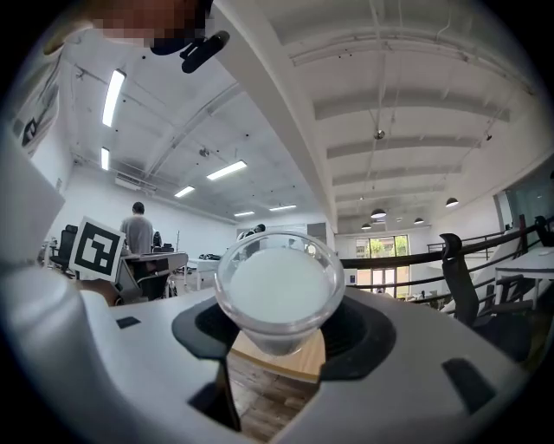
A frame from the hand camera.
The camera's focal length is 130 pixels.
the spot at pixel 242,205 depth value: 24.5 feet
the spot at pixel 219,145 vs the spot at pixel 351,274 nearer: the spot at pixel 219,145
direct distance the spot at pixel 282,195–the spot at pixel 219,145: 12.7 feet
range delta the spot at pixel 282,195 minus the spot at pixel 326,127: 12.4 feet
the spot at pixel 187,238 z distance from camera: 17.5 feet
